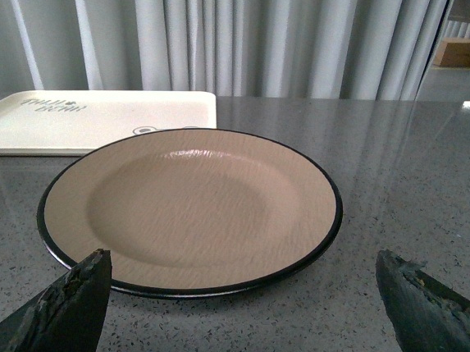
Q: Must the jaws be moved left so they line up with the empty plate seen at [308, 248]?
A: No.
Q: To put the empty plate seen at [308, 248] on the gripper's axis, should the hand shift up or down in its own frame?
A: Down.
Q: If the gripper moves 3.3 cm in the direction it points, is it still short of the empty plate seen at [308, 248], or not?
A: Yes.
